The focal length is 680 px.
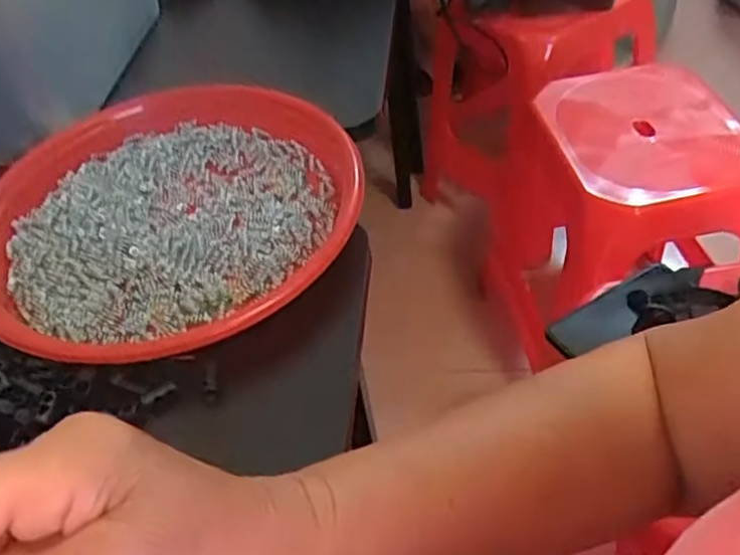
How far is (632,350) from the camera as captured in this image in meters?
0.350

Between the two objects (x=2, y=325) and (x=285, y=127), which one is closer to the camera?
(x=2, y=325)

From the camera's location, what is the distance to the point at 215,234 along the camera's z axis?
0.420 m

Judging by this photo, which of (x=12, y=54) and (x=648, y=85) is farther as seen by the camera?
(x=648, y=85)

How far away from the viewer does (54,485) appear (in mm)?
202

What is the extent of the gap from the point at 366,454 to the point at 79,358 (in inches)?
6.30

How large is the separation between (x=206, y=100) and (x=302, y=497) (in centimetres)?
32.9

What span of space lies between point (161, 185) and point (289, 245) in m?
0.114

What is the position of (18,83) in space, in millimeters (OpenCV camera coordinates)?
(-229, -126, 453)

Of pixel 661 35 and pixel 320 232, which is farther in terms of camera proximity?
pixel 661 35

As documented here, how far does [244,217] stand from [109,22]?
0.288 meters

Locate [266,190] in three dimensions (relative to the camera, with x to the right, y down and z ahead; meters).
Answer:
(-0.067, -0.057, 0.445)

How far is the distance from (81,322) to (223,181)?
13.0cm

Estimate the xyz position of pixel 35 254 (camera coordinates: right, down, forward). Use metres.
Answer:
(-0.205, -0.014, 0.426)

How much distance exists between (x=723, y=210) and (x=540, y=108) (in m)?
0.300

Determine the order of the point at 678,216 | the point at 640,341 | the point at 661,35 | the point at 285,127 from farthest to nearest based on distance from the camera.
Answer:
the point at 661,35
the point at 678,216
the point at 285,127
the point at 640,341

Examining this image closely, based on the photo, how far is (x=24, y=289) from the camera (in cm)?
41.2

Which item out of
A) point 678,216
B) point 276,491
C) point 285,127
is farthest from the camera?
point 678,216

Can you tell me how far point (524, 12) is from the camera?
1.207 m

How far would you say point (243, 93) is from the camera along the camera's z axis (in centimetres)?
47.5

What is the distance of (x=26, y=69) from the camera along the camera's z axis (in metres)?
0.454

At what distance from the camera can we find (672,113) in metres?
0.949

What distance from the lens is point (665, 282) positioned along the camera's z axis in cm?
71.2
